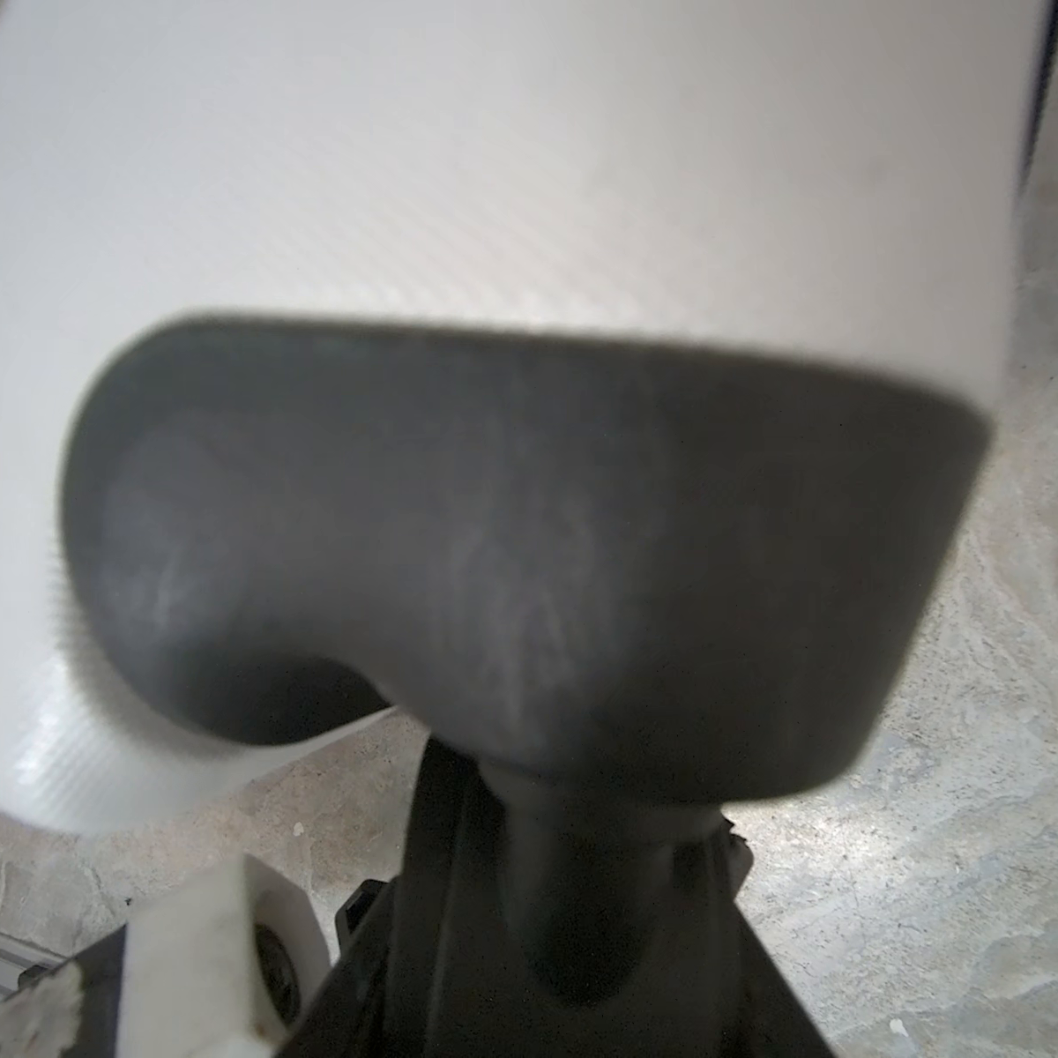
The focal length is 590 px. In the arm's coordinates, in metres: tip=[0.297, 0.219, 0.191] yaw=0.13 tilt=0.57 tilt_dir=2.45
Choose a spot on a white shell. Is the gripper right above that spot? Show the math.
White shell: at (362, 184)
Where the gripper would land: (692, 669)
Offset right in the picture ≈ 0.005 m, after correcting for the viewing angle (in raw pixels, the point is left of the landing spot)
Offset up in the picture ≈ 0.081 m
Picture right, in the arm's axes = (cos(yaw), sin(yaw)) = (cos(0.13), sin(0.13)) = (0.992, 0.130)
Picture up, in the arm's axes = (-sin(yaw), cos(yaw)) = (-0.130, 0.992)
Move = offset right · picture right + offset up · picture up = 0.005 · (0.992, 0.130) + 0.081 · (-0.130, 0.992) = (-0.006, 0.081) m
Target = tip + move = (0.297, 0.219) + (-0.006, 0.081) = (0.291, 0.300) m
Length of the move = √((-0.006)² + 0.081²) = 0.081 m
Lined up (within 0.02 m)? 0.081 ≥ 0.02, so no
